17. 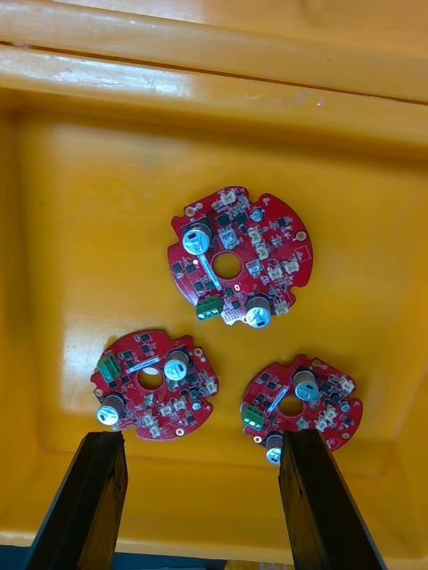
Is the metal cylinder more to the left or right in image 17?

left

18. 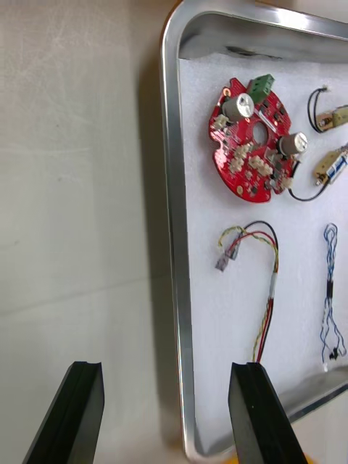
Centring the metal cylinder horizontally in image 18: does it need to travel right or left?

left

